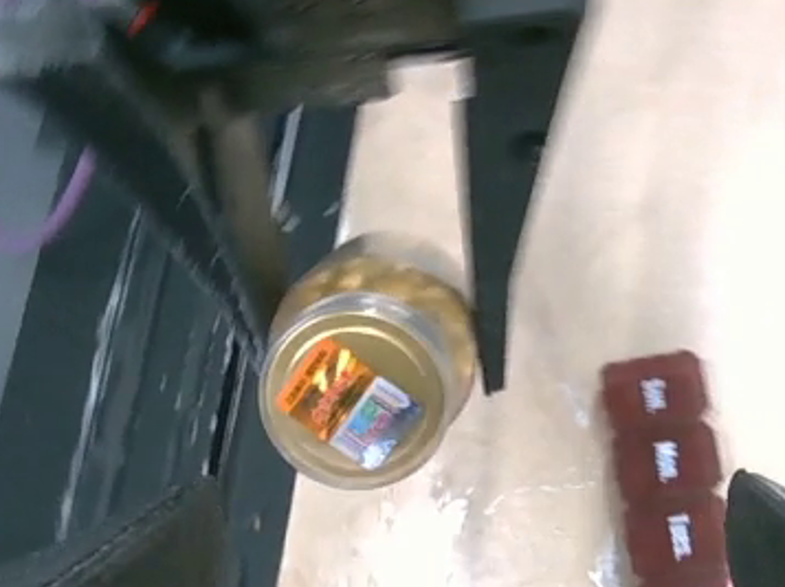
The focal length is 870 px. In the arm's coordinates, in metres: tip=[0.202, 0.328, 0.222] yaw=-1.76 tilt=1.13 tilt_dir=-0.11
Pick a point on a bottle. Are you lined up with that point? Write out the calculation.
Bottle: pixel (370, 344)
Going straight down, the gripper lands at: (556, 560)
Gap right in the image ≈ -0.022 m
Gap up in the image ≈ 0.032 m
Image right, in the arm's axes = (cos(yaw), sin(yaw)) = (cos(-1.76), sin(-1.76)) = (-0.188, -0.982)
Image up, in the arm's axes = (-sin(yaw), cos(yaw)) = (0.982, -0.188)
Move = gap right × image right + gap up × image up = -0.022 × (-0.188, -0.982) + 0.032 × (0.982, -0.188) = (0.036, 0.016) m
Goal = tip + move = (0.202, 0.328) + (0.036, 0.016) = (0.238, 0.344) m
Length of the move = √(0.036² + 0.016²) = 0.039 m
Lined up (within 0.02 m)? 0.039 ≥ 0.02, so no
